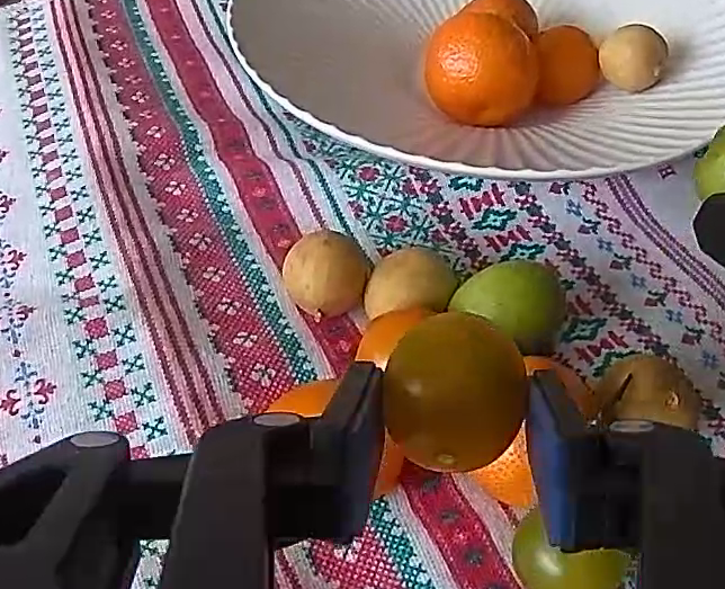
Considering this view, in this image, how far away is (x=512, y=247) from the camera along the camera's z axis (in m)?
0.278

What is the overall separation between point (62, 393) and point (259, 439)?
14.5 centimetres

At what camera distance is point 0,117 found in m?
0.317

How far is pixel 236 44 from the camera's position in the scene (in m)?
0.288

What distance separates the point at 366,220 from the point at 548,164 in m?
0.068

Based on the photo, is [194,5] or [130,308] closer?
[130,308]

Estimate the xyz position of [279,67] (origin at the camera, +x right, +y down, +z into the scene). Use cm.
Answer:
(-3.1, -8.1, 29.3)

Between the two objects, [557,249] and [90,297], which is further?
[557,249]

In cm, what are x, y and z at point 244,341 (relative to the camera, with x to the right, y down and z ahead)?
(-3.5, 1.4, 24.8)

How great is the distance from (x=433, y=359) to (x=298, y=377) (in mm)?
96

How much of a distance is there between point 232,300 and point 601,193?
0.444 feet

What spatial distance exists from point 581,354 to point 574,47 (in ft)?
0.431

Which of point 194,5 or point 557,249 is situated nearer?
point 557,249

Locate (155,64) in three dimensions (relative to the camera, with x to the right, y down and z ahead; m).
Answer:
(-0.091, -0.097, 0.346)

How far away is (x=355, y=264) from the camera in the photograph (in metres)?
0.246

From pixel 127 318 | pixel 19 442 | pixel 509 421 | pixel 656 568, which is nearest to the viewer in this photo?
pixel 656 568

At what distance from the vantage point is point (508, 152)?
27.2cm

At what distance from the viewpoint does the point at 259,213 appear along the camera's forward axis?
11.30 inches

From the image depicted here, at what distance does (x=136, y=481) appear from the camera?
0.327 ft

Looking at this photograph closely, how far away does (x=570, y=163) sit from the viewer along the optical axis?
254 millimetres

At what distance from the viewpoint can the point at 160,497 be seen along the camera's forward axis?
10.0 cm

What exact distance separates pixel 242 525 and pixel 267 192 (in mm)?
218

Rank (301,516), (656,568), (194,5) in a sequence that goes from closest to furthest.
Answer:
(656,568)
(301,516)
(194,5)
